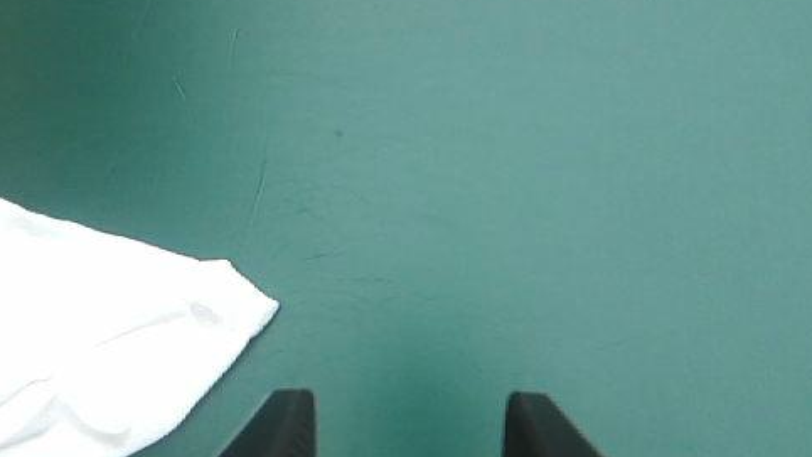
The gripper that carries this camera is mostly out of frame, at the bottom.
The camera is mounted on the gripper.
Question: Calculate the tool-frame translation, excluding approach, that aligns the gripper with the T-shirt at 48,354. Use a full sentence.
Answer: The gripper should go 5.8 inches to the left and 3.9 inches down.

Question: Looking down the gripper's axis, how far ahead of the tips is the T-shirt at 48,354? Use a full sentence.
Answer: Only counting the approach direction, the T-shirt at 48,354 is forward of the fingertip plane by 8.1 inches.

